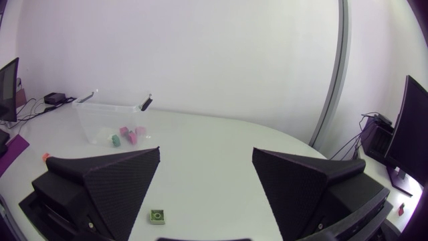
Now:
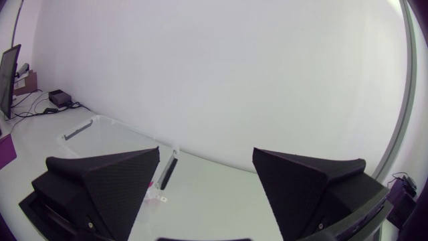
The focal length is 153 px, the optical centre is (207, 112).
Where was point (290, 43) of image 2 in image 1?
[223, 16]
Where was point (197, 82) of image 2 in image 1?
[161, 56]
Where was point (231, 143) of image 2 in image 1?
[193, 96]
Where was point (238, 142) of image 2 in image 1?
[198, 94]
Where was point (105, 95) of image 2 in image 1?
[95, 83]
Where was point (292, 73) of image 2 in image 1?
[227, 36]
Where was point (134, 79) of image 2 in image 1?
[116, 65]
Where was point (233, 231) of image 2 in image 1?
[199, 149]
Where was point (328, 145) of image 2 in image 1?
[275, 87]
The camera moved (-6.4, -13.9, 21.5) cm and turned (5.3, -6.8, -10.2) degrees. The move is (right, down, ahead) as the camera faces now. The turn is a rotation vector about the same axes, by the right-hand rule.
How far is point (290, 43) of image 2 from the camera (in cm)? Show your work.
Same point in image 1: (223, 16)
Lens distortion: too large to triangulate
Estimated depth ≈ 43.5 cm
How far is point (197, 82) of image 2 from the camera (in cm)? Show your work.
Same point in image 1: (161, 56)
Lens distortion: too large to triangulate
Estimated depth ≈ 55.0 cm
